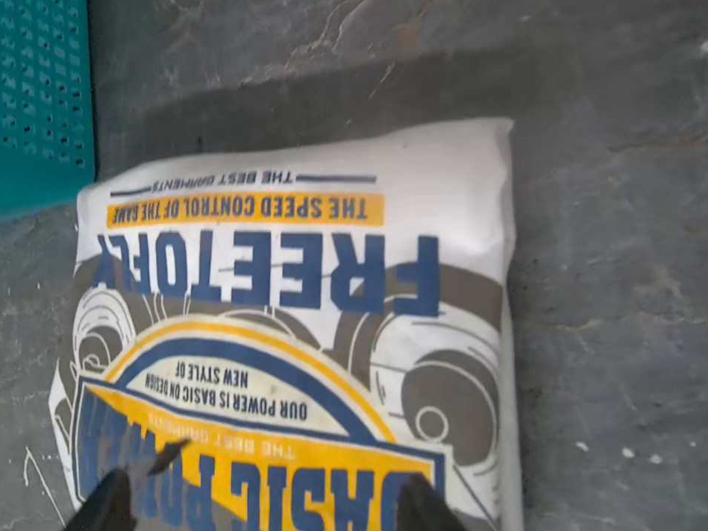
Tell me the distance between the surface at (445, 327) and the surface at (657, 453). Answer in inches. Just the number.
3.2
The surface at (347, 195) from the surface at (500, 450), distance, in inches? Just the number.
3.7
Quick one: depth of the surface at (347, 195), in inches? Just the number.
7.3
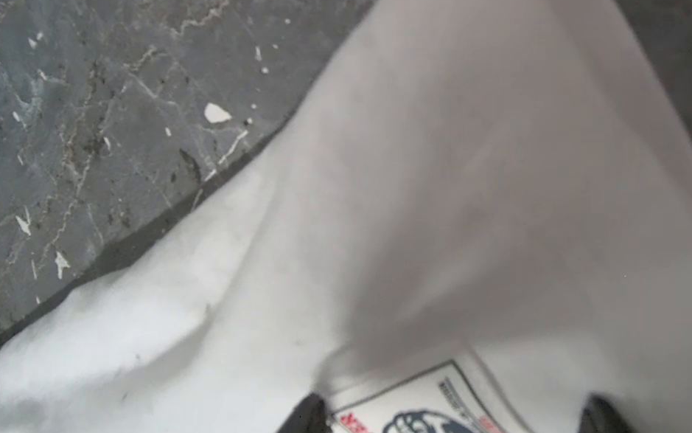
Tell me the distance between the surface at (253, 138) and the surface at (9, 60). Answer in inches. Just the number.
4.5
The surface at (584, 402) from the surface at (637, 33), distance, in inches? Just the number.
2.5
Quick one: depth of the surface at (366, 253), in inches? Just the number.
4.4
